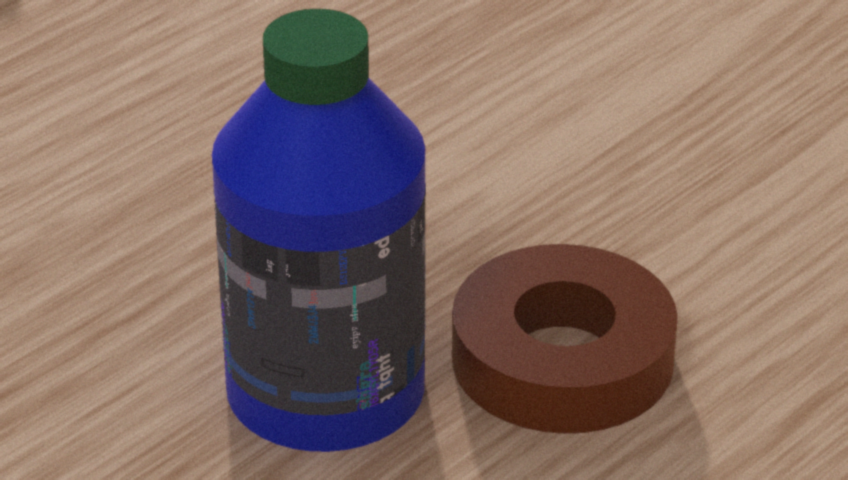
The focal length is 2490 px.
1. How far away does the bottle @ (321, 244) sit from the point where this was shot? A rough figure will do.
It's roughly 0.71 meters from the lens.
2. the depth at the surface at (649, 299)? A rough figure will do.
Roughly 0.79 meters from the viewpoint.
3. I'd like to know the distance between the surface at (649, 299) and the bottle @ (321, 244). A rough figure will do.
Roughly 0.13 meters in a straight line.
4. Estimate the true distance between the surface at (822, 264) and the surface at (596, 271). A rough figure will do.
Approximately 0.08 meters.
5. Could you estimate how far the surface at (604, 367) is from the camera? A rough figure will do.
0.76 meters or so.
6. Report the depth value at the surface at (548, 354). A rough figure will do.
The camera is 0.76 meters from the surface at (548, 354).
